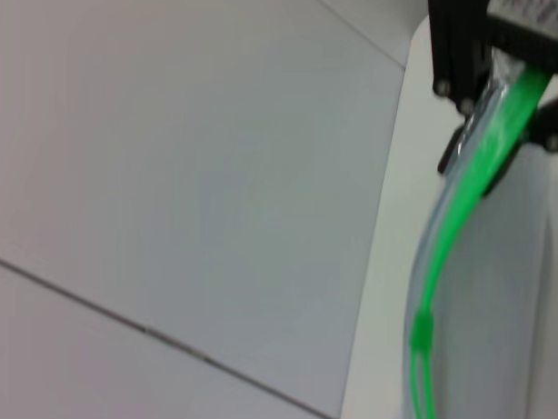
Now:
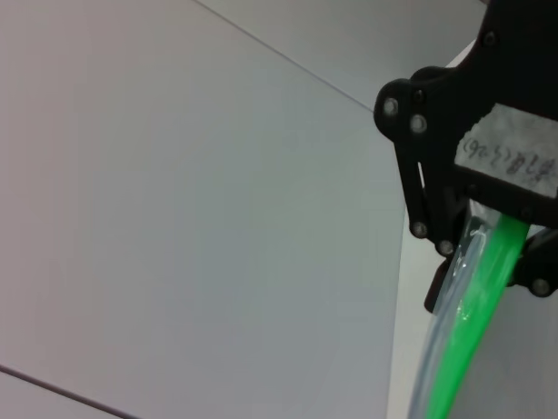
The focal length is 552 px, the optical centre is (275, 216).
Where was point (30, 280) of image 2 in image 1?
[10, 185]
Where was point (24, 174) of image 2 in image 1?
[7, 77]
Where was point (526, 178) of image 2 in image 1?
[555, 26]
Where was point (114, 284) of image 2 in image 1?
[97, 197]
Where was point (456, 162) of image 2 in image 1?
[489, 10]
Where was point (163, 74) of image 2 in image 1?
out of view
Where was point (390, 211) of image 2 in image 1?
[376, 154]
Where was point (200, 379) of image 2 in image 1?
[178, 299]
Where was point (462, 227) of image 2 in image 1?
[482, 86]
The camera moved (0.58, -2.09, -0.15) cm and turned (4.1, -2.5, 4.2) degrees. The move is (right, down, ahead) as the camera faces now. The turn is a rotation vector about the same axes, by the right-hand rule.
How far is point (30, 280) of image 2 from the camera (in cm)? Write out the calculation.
In image 1: (10, 185)
Lens distortion: small
Corrected for the turn = (10, 185) rotated by (-4.1, 2.5, -4.2) degrees = (39, 243)
Parallax in y = 243 − 280 = -37 px
Pixels from centre = 243 − 216 = 27 px
Depth = (focal length × move down − pixels from centre × move ahead) / parallax = (552 × (-2.09) − 27 × (-0.15)) / (-37) = (-1153.68 − (-4.05)) / (-37) = -1149.63 / (-37) = 31.1 cm
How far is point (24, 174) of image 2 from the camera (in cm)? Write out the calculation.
In image 1: (7, 77)
Lens distortion: small
Corrected for the turn = (7, 77) rotated by (-4.1, 2.5, -4.2) degrees = (32, 139)
Parallax in y = 139 − 174 = -35 px
Pixels from centre = 139 − 216 = -77 px
Depth = (focal length × move down − pixels from centre × move ahead) / parallax = (552 × (-2.09) − (-77) × (-0.15)) / (-35) = (-1153.68 − 11.55) / (-35) = -1165.23 / (-35) = 33.3 cm
